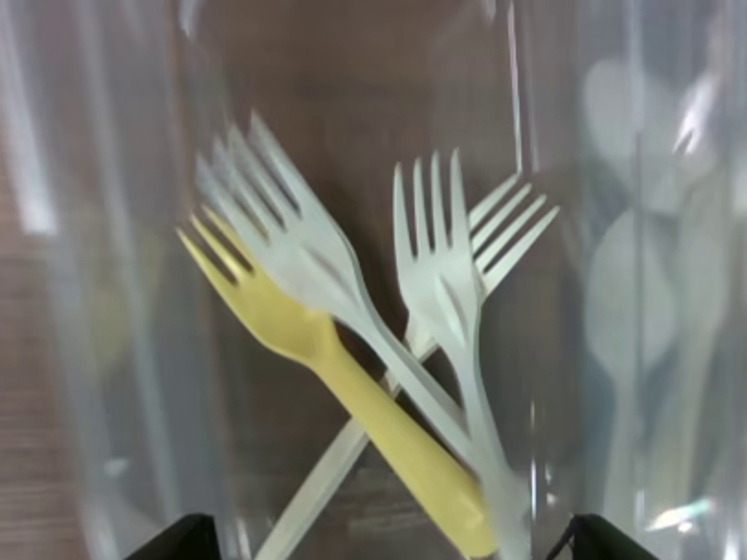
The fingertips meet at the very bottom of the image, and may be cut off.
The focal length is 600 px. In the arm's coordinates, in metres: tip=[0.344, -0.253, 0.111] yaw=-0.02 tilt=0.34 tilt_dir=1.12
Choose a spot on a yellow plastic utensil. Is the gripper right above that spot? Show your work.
Yellow plastic utensil: at (294, 329)
Where the gripper would land: (347, 379)
Error right in the image ≈ -0.018 m
Error up in the image ≈ 0.018 m
Image right, in the arm's axes = (cos(yaw), sin(yaw)) = (cos(-0.02), sin(-0.02)) = (1.000, -0.020)
Image up, in the arm's axes = (-sin(yaw), cos(yaw)) = (0.020, 1.000)
Move = error right * image right + error up * image up = -0.018 * (1.000, -0.020) + 0.018 * (0.020, 1.000) = (-0.018, 0.018) m
New position = tip + move = (0.344, -0.253) + (-0.018, 0.018) = (0.326, -0.235) m
Distance to move = sqrt((-0.018)^2 + 0.018^2) = 0.025 m
Lined up (within 0.02 m)? 0.025 >= 0.02, so no
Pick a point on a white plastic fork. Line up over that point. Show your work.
White plastic fork: at (437, 267)
Where the gripper would land: (347, 379)
Error right in the image ≈ 0.031 m
Error up in the image ≈ 0.039 m
Image right, in the arm's axes = (cos(yaw), sin(yaw)) = (cos(-0.02), sin(-0.02)) = (1.000, -0.020)
Image up, in the arm's axes = (-sin(yaw), cos(yaw)) = (0.020, 1.000)
Move = error right * image right + error up * image up = 0.031 * (1.000, -0.020) + 0.039 * (0.020, 1.000) = (0.032, 0.038) m
New position = tip + move = (0.344, -0.253) + (0.032, 0.038) = (0.376, -0.215) m
Distance to move = sqrt(0.032^2 + 0.038^2) = 0.050 m
Lined up before moving (within 0.02 m)? 0.050 >= 0.02, so no
